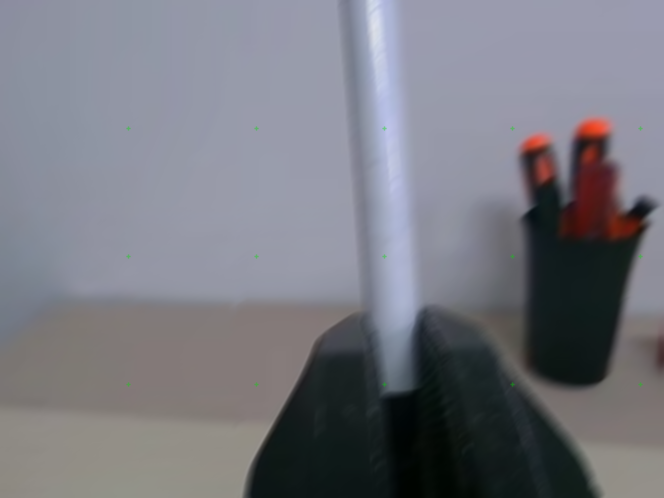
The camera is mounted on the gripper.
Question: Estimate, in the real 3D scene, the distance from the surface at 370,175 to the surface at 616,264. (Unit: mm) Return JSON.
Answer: {"value_mm": 366}

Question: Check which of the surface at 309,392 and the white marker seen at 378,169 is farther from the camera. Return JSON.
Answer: {"value": "white marker seen at 378,169"}

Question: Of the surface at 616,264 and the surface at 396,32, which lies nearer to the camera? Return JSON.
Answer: {"value": "surface at 396,32"}

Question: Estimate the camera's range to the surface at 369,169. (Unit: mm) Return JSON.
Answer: {"value_mm": 96}

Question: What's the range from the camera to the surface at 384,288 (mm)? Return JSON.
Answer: {"value_mm": 92}

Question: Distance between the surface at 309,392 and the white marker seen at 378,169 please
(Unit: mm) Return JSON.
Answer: {"value_mm": 38}

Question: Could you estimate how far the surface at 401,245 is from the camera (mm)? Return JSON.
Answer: {"value_mm": 93}

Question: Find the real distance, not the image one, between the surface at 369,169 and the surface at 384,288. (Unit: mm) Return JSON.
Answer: {"value_mm": 19}

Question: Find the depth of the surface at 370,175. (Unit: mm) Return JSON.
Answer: {"value_mm": 95}

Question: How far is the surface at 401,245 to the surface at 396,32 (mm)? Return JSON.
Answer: {"value_mm": 36}

